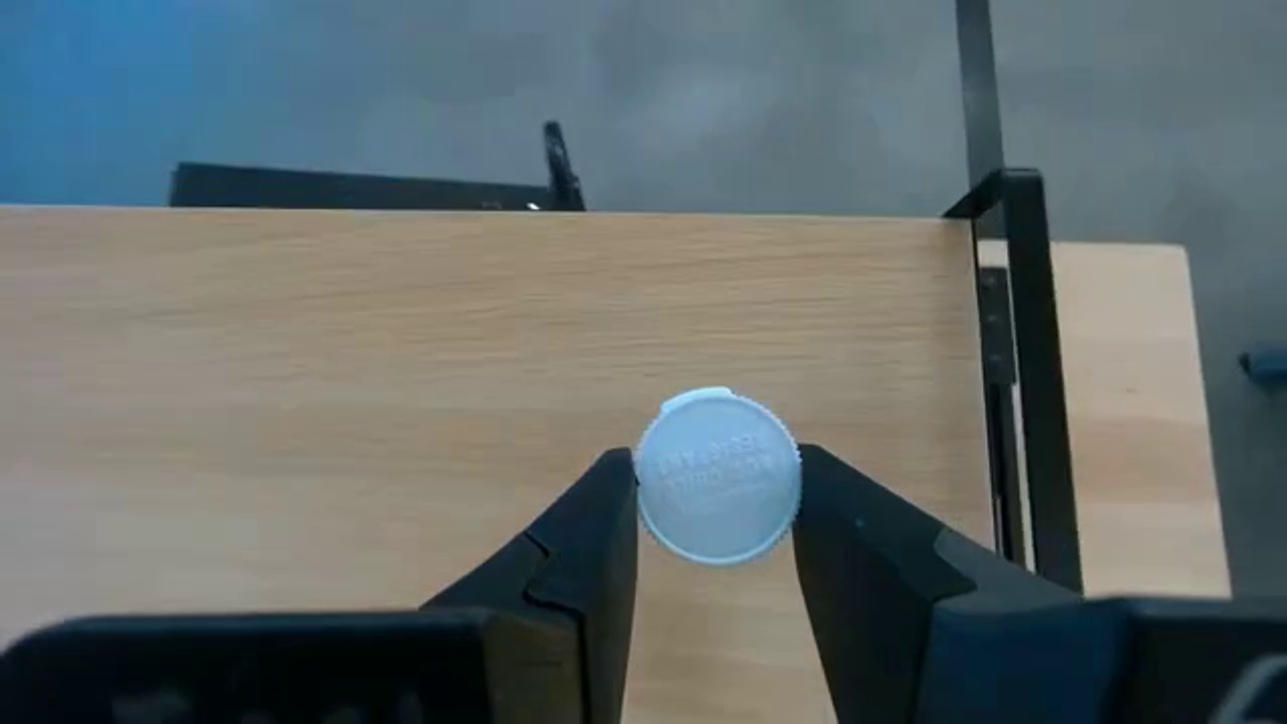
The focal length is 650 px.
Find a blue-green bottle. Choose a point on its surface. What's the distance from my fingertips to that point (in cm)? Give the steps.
Where the fingertips would meet: at (720, 474), depth ≈ 10.9 cm
Blue-green bottle: at (718, 479), depth ≈ 9.6 cm
Ahead = object depth − fingertip depth = 9.6 − 10.9 = -1.3 cm
Right of the fingertips ≈ -0.1 cm
Down from the fingertips ≈ -0.1 cm
Distance = √(ahead² + right² + down²) = √((-1.3)² + (-0.1)² + (-0.1)²) = 1.3 cm
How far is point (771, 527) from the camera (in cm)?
9.6
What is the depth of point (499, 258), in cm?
19.7
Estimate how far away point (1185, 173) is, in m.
1.26
